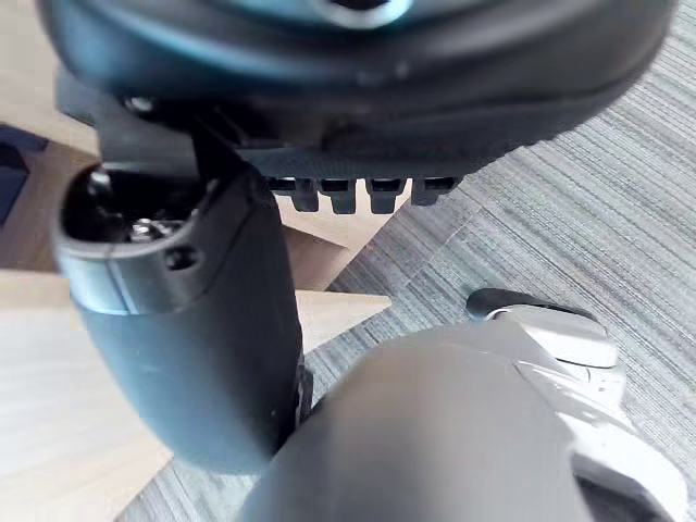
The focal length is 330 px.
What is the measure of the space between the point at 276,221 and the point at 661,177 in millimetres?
662

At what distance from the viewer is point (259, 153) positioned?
2.40 inches

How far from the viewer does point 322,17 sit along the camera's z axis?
4.1 cm

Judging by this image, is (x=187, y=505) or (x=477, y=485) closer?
(x=477, y=485)

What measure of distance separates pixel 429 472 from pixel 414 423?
0.036 feet

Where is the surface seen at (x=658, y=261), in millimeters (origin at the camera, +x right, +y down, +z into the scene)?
(459, -6, 488)

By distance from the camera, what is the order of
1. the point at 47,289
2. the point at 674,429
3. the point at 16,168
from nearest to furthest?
the point at 47,289 < the point at 16,168 < the point at 674,429

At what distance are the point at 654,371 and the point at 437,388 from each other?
0.594m

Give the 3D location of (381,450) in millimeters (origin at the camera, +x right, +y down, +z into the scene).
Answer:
(6, 38, 67)

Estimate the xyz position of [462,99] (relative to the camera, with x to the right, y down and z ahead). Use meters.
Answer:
(0.017, -0.025, 0.050)

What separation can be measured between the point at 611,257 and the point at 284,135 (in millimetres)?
616

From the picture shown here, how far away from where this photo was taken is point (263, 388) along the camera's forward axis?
66mm

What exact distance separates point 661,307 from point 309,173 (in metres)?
0.628

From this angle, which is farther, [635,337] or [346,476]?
[635,337]

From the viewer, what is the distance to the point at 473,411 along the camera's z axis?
78 millimetres

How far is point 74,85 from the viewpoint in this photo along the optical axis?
46 mm

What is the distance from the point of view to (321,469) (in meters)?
0.066

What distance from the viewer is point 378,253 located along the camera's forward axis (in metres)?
0.654

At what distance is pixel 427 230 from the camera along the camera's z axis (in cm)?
62.1

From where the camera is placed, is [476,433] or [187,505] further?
[187,505]

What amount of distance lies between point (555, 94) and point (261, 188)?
0.051 meters

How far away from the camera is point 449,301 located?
0.596 metres

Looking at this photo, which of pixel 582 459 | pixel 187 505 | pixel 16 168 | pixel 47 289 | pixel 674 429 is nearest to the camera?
pixel 582 459
